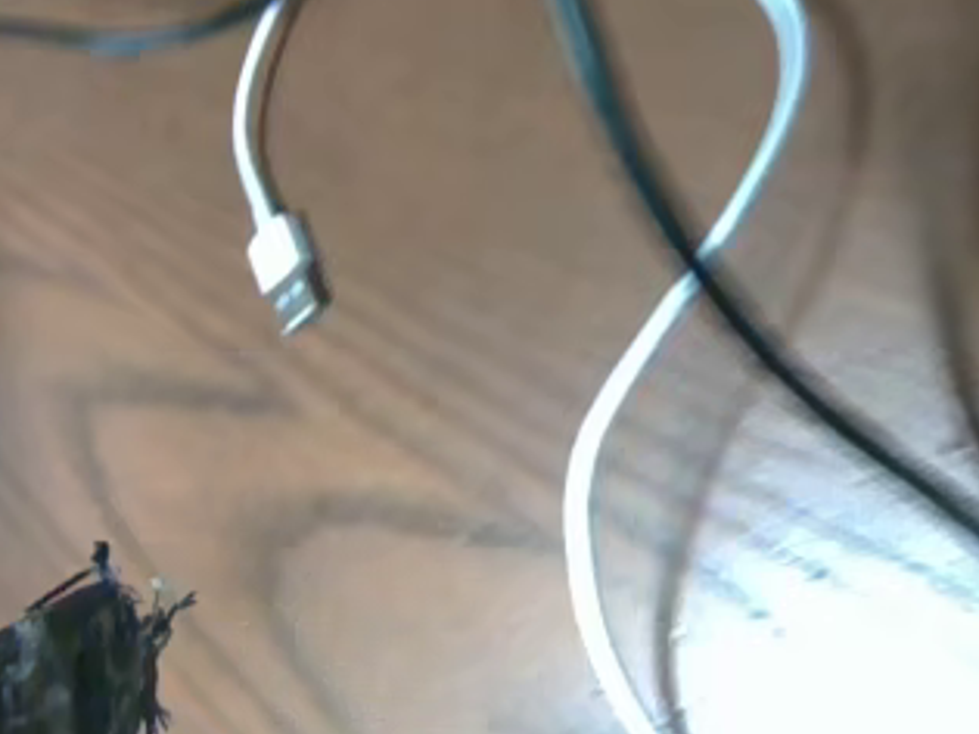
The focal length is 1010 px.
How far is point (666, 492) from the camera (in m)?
0.19
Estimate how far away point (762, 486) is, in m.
0.18
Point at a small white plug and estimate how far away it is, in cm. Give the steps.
Pixel: (281, 247)
Opposite edges: (267, 218), (305, 320)
Apparent span = sqrt((305 - 267)**2 + (320 - 218)**2) = 109 px
Real span ~ 2.8 cm
Depth = focal length * real span / apparent span = 1010 * 2.8 / 109 = 25.9 cm
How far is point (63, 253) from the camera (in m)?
0.31
